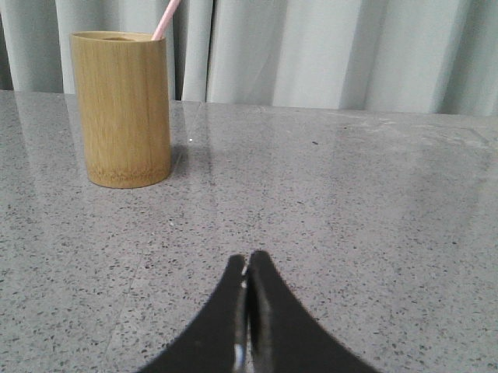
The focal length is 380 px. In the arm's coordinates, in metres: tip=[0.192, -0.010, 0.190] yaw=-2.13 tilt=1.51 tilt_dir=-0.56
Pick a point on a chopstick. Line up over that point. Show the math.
Chopstick: pixel (165, 19)
Going straight down, the gripper lands: below the image
Gap right in the image ≈ -0.075 m
Gap up in the image ≈ 0.271 m
Image right, in the arm's axes = (cos(yaw), sin(yaw)) = (cos(-2.13), sin(-2.13)) = (-0.531, -0.848)
Image up, in the arm's axes = (-sin(yaw), cos(yaw)) = (0.848, -0.531)
Move = gap right * image right + gap up * image up = -0.075 * (-0.531, -0.848) + 0.271 * (0.848, -0.531) = (0.270, -0.080) m
Goal = tip + move = (0.192, -0.010) + (0.270, -0.080) = (0.462, -0.090) m
Distance to move = sqrt(0.270^2 + (-0.080)^2) = 0.282 m
Lined up already (within 0.02 m)? 0.282 >= 0.02, so no
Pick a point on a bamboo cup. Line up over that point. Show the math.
Bamboo cup: pixel (121, 107)
Going straight down, the gripper lands: below the image
Gap right in the image ≈ -0.105 m
Gap up in the image ≈ 0.215 m
Image right, in the arm's axes = (cos(yaw), sin(yaw)) = (cos(-2.13), sin(-2.13)) = (-0.531, -0.848)
Image up, in the arm's axes = (-sin(yaw), cos(yaw)) = (0.848, -0.531)
Move = gap right * image right + gap up * image up = -0.105 * (-0.531, -0.848) + 0.215 * (0.848, -0.531) = (0.238, -0.025) m
Goal = tip + move = (0.192, -0.010) + (0.238, -0.025) = (0.430, -0.035) m
Distance to move = sqrt(0.238^2 + (-0.025)^2) = 0.239 m
Lined up already (within 0.02 m)? 0.239 >= 0.02, so no
